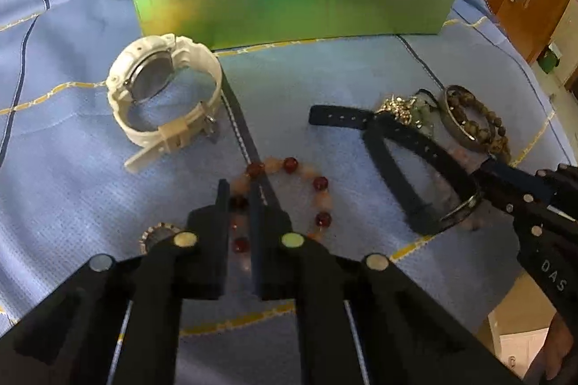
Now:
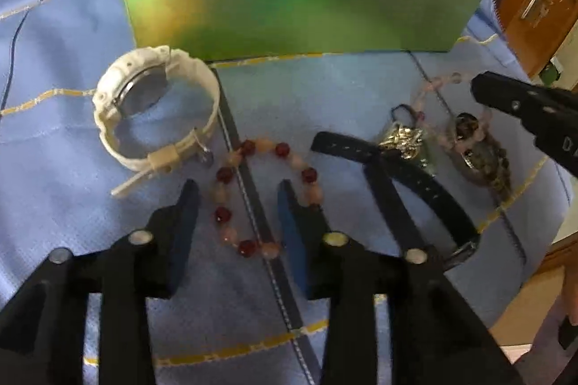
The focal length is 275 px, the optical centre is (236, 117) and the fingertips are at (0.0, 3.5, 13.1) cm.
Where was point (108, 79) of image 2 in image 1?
[120, 63]
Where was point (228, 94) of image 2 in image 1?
[230, 78]
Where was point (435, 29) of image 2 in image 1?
[423, 13]
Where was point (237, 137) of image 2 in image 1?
[240, 114]
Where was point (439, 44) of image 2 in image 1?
[428, 27]
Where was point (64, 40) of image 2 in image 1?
[72, 43]
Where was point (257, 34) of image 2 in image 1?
[255, 23]
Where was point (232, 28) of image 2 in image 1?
[231, 18]
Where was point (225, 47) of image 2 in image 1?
[225, 37]
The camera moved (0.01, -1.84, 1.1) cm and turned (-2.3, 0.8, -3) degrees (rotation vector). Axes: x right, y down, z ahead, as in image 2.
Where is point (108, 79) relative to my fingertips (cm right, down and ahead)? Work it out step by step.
Same point in image 1: (120, 63)
Lens distortion: noticeable, but triangulation still works here
With the camera's turn undone = (120, 63) rotated by (2.3, -0.8, 3) degrees = (118, 45)
Disparity in y = 45 - 79 = -34 px
Pixels from centre = 45 - 117 = -72 px
Depth = (focal length * move down - pixels from centre * move ahead) / disparity = (275 * (-1.84) - (-72) * 1.1) / (-34) = (-506 - (-79.2)) / (-34) = -426.8 / (-34) = 12.6 cm
Right of the camera: about -6.4 cm
Down from the camera: about -1.9 cm
From the fingertips = (right, down, depth) - fingertips = (-6.4, -1.9, 12.6) - (0.0, 3.5, 13.1) = (-6.4, -5.4, -0.5) cm
Between the fingers? no
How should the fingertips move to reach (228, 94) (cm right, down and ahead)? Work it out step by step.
Same point in image 1: (230, 78)
Lens distortion: small
With the camera's turn undone = (230, 78) rotated by (2.3, -0.8, 3) degrees = (228, 66)
Disparity in y = 66 - 94 = -28 px
Pixels from centre = 66 - 117 = -51 px
Depth = (focal length * move down - pixels from centre * move ahead) / disparity = (275 * (-1.84) - (-51) * 1.1) / (-28) = (-506 - (-56.1)) / (-28) = -449.9 / (-28) = 16.1 cm
Right of the camera = (x - centre x) * depth / focal length = (228 - 236) * 16.1 / 275 = -0.5 cm
Down from the camera = (y - centre y) * depth / focal length = (94 - 117) * 16.1 / 275 = -1.3 cm
From the fingertips = (right, down, depth) - fingertips = (-0.5, -1.3, 16.1) - (0.0, 3.5, 13.1) = (-0.5, -4.8, 3.0) cm
Between the fingers? no
